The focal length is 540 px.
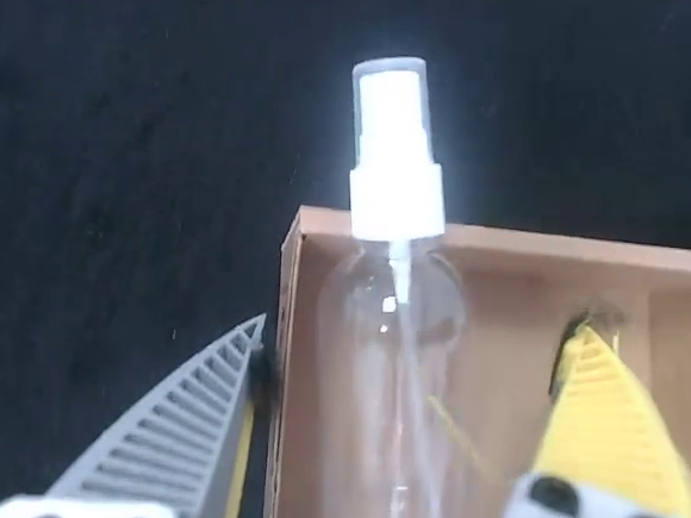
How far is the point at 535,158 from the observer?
0.688ft

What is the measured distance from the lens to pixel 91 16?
0.597 ft

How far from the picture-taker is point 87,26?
0.182 meters

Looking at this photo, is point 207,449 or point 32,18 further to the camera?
point 32,18

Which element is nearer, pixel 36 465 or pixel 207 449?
pixel 207 449

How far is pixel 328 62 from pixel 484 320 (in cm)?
10.7

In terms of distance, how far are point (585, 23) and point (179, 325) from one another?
19.6cm

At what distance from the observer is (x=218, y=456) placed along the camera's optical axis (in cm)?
9.1

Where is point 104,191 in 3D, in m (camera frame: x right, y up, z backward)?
(-0.080, 0.023, -0.179)

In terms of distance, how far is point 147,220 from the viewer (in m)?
0.180

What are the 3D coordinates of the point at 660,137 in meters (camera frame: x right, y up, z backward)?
(0.127, 0.049, -0.221)

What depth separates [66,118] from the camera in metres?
0.178

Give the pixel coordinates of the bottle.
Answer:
(391, 325)

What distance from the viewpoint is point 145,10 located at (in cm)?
18.6

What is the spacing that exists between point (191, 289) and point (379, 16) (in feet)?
0.401

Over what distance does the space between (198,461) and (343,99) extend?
14.3 cm

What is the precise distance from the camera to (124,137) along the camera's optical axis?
181 millimetres

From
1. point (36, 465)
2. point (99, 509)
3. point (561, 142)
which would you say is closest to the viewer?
point (99, 509)
